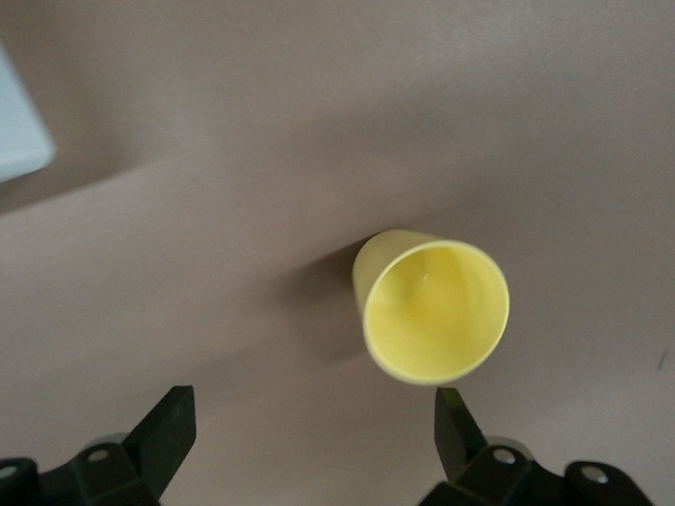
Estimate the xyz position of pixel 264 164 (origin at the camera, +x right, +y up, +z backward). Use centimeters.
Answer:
(-4.7, 5.7, -25.0)

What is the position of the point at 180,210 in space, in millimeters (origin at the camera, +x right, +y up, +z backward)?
(-98, 29, -249)

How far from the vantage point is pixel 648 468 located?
0.371m

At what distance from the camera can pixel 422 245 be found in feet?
0.680

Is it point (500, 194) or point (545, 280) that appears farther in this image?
point (545, 280)

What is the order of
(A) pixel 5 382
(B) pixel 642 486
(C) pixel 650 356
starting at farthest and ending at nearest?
(B) pixel 642 486, (C) pixel 650 356, (A) pixel 5 382

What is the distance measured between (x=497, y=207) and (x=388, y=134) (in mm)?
92

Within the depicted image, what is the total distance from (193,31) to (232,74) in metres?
0.030

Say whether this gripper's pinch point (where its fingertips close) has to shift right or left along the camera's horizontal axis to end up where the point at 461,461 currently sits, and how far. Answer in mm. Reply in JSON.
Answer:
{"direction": "right", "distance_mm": 45}

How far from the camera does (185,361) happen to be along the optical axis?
27.4 centimetres

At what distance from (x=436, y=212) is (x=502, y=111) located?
0.078m

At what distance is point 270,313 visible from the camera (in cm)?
27.5

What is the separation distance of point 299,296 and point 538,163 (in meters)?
0.187

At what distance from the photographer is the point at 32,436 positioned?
271 mm

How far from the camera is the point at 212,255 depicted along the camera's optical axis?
259mm

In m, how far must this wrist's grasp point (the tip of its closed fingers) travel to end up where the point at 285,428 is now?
0.153

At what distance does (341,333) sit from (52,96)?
0.223m

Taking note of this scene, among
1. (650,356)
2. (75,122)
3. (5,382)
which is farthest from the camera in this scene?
(650,356)

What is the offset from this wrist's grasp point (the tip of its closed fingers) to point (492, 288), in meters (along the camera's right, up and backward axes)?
(0.092, 0.046, -0.056)

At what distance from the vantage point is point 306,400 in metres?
0.296

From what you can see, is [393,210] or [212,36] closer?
[212,36]

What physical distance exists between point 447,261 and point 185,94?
18.7cm

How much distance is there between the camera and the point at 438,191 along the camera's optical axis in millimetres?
272

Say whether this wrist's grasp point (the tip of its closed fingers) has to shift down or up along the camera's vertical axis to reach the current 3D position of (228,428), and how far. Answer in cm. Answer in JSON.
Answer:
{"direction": "down", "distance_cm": 6.1}

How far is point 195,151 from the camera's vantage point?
24.2 cm

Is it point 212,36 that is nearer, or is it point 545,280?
point 212,36

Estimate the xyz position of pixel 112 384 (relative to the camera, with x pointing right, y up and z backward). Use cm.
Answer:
(-15.2, -8.5, -27.0)
